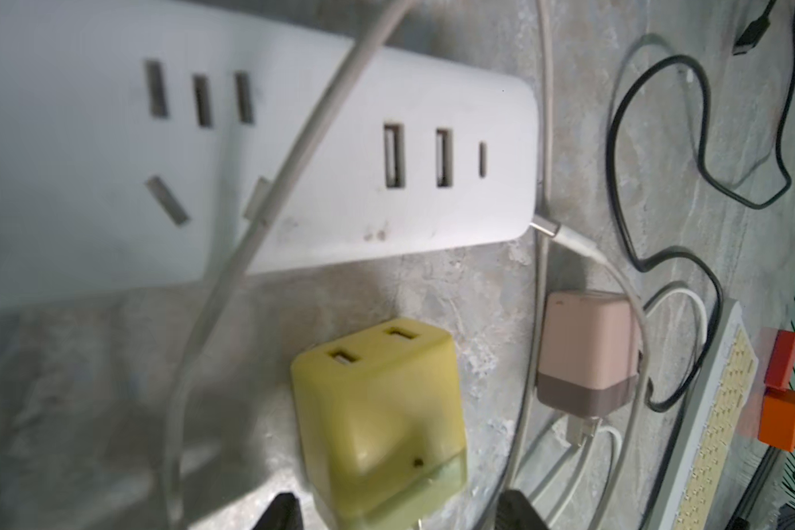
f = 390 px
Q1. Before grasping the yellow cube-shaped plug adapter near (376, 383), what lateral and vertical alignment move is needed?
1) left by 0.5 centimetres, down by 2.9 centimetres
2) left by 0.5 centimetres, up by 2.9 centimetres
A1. 2

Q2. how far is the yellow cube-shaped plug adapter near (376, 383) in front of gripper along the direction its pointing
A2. 1.0 centimetres

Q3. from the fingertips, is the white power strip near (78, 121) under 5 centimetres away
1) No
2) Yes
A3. 1

